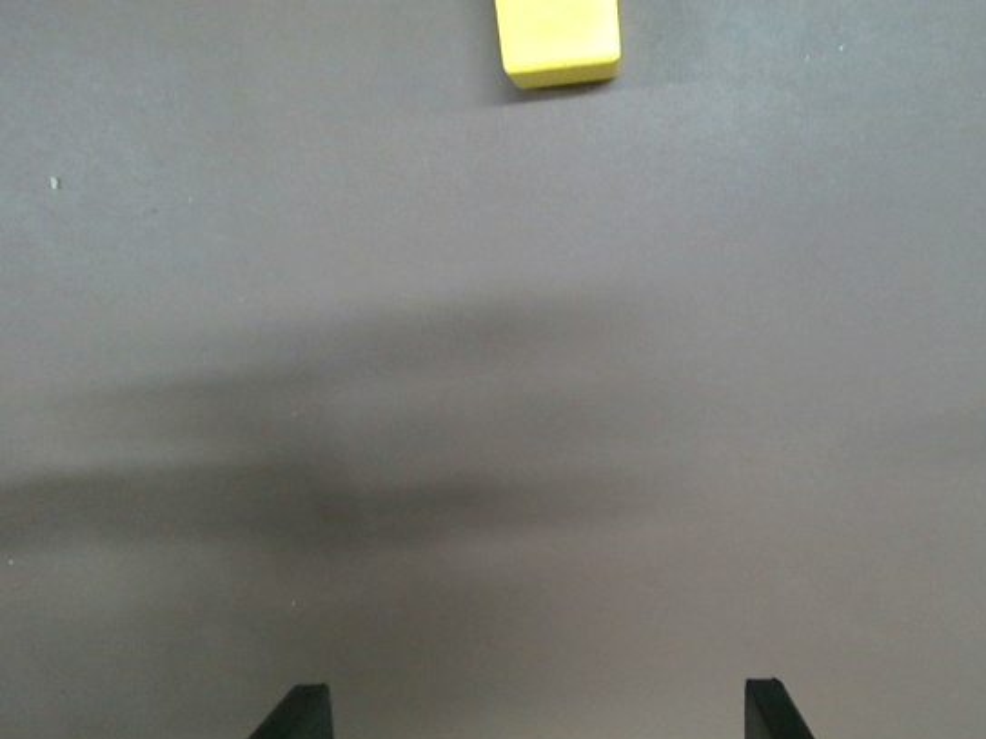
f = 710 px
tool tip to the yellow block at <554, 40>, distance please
about 26.1 cm
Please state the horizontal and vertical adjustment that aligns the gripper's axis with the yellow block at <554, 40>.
0.1 cm to the left, 21.0 cm up
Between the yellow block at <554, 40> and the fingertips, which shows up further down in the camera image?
the fingertips
